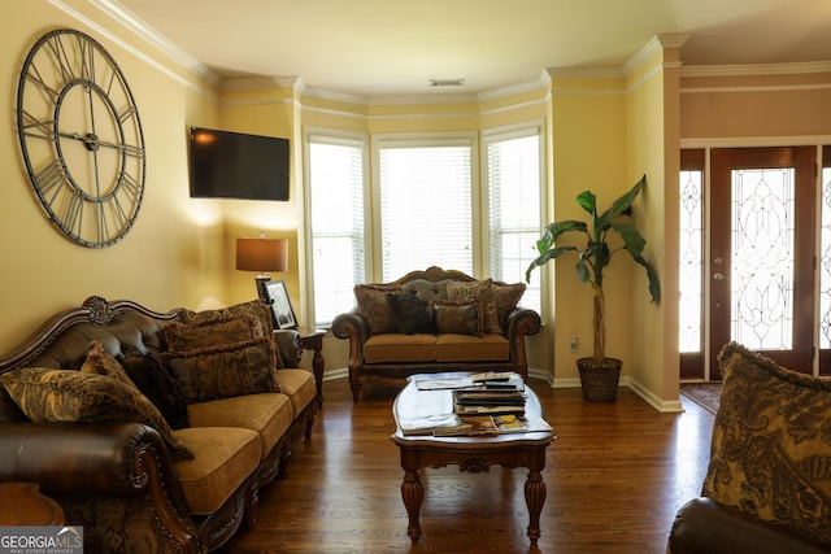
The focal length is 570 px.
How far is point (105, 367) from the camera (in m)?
2.385
